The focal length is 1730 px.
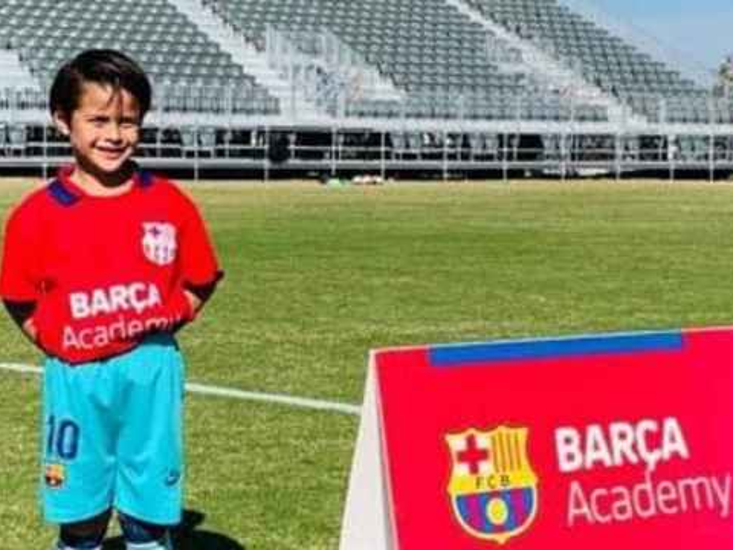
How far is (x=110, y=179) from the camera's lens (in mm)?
4400

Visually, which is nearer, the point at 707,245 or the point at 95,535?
the point at 95,535

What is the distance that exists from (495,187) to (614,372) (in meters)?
39.3

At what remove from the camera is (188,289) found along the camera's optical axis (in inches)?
178

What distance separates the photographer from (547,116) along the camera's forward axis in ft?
179

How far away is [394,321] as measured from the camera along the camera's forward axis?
42.2ft

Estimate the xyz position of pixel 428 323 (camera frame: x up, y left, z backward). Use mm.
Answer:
(-354, -455, -12751)

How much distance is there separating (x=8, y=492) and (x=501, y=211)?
951 inches

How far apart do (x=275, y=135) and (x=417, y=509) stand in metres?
42.4

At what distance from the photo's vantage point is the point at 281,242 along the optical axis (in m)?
21.6

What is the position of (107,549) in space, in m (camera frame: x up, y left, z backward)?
(-0.92, 0.86, -5.77)

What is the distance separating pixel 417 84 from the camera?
5644cm

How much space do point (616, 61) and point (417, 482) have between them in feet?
203

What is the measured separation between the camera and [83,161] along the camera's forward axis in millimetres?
4368

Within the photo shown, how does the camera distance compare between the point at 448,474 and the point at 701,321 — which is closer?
the point at 448,474

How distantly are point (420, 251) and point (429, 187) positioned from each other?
73.4 ft

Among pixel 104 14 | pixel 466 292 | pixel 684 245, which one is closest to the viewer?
pixel 466 292

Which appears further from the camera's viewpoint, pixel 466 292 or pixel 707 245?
pixel 707 245

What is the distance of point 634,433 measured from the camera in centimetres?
462

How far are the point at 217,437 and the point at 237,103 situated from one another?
40.1 meters

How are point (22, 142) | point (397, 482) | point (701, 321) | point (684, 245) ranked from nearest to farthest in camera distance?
point (397, 482)
point (701, 321)
point (684, 245)
point (22, 142)

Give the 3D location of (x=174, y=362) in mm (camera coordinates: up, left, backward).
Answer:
(-228, 498, -4493)

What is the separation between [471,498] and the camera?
14.4 ft
